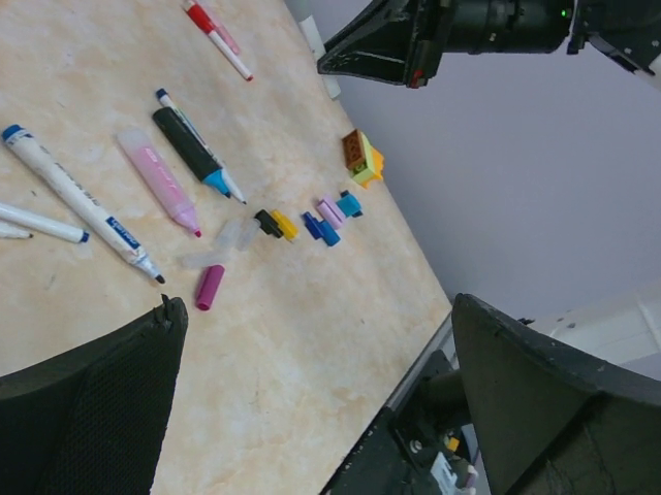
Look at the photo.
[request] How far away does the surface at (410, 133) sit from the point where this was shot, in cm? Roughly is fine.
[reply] 80cm
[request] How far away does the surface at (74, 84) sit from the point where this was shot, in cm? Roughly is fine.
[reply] 35cm
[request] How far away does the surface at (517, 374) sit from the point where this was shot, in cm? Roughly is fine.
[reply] 10cm
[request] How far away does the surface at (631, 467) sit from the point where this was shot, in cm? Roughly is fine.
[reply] 6cm
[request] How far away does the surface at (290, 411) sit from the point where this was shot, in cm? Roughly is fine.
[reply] 38cm
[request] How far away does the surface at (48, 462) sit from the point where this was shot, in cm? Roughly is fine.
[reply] 7cm
